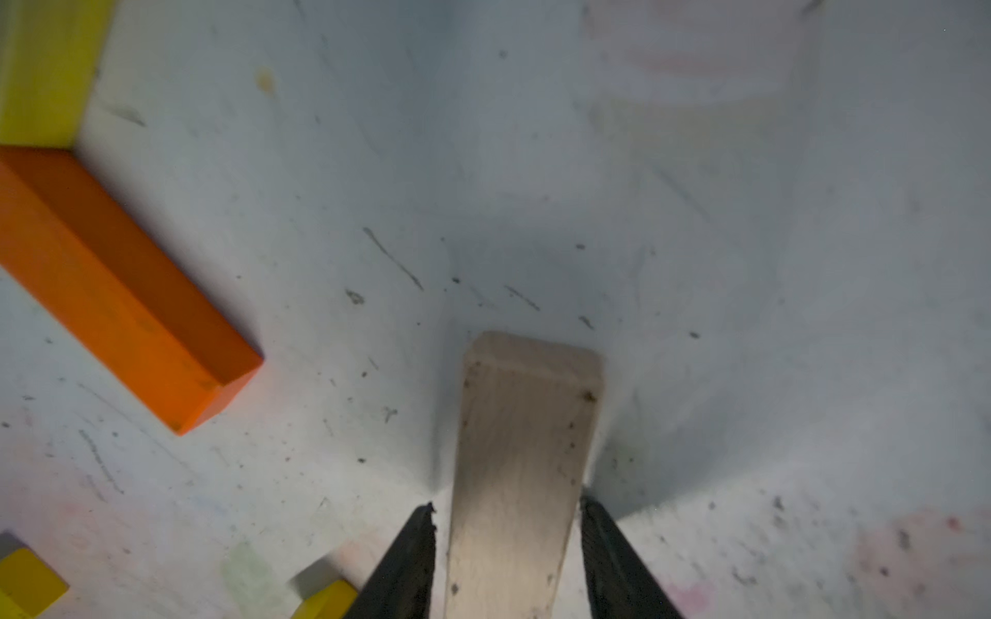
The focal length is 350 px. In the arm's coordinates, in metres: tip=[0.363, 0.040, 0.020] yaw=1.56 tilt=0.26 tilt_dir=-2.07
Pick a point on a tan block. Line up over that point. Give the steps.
Tan block: at (522, 455)
Where the gripper would land: (502, 519)
Gap right in the image ≈ 0.007 m
Gap up in the image ≈ 0.027 m
Image right, in the arm's axes = (cos(yaw), sin(yaw)) = (cos(1.56), sin(1.56)) = (0.011, 1.000)
Image up, in the arm's axes = (-sin(yaw), cos(yaw)) = (-1.000, 0.011)
Move = gap right * image right + gap up * image up = 0.007 * (0.011, 1.000) + 0.027 * (-1.000, 0.011) = (-0.027, 0.007) m
New position = tip + move = (0.363, 0.040) + (-0.027, 0.007) = (0.336, 0.047) m
Length of the move = sqrt((-0.027)^2 + 0.007^2) = 0.028 m
Already lined up (within 0.02 m)? 0.028 >= 0.02, so no
